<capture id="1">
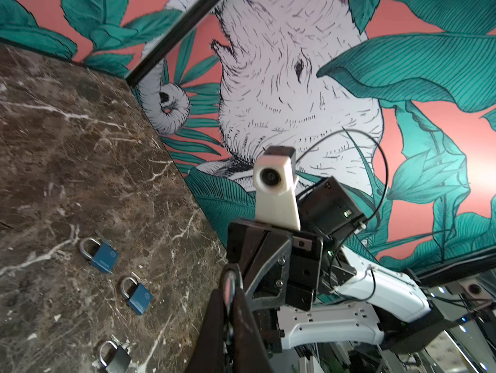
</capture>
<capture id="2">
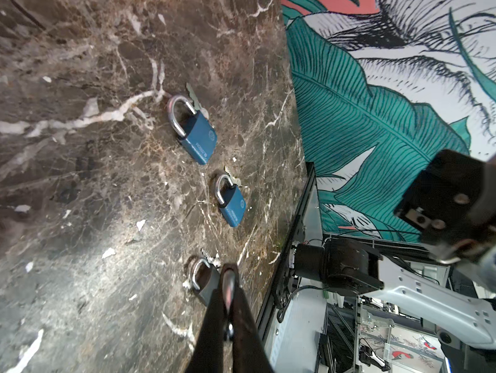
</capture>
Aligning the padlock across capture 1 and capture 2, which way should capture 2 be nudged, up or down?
down
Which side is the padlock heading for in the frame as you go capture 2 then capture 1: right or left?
left
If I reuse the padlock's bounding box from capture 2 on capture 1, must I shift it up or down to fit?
down
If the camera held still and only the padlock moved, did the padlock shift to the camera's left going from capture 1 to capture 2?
no
